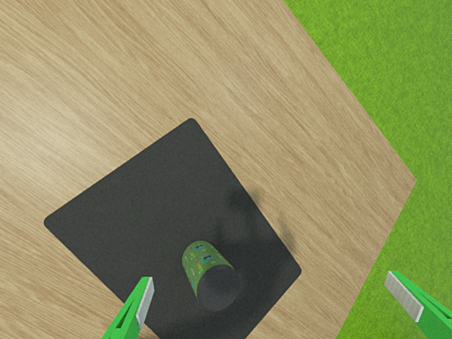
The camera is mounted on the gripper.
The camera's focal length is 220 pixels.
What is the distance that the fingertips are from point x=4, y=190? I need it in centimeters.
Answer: 41.1 cm.
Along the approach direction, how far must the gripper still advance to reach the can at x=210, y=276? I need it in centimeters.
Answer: 16.4 cm.
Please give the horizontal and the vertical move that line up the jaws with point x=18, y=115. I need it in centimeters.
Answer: 32.2 cm left, then 4.4 cm up.
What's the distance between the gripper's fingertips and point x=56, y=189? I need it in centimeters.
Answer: 37.7 cm.
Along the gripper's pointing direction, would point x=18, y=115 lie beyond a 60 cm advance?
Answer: No.
